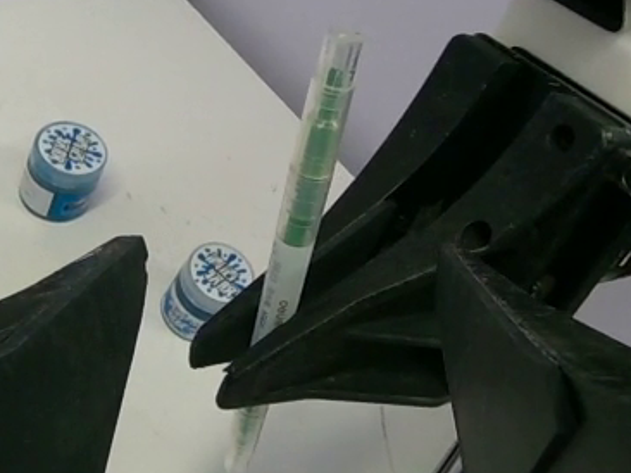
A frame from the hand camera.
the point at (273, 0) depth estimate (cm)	88.7
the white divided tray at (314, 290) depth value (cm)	Not in view.
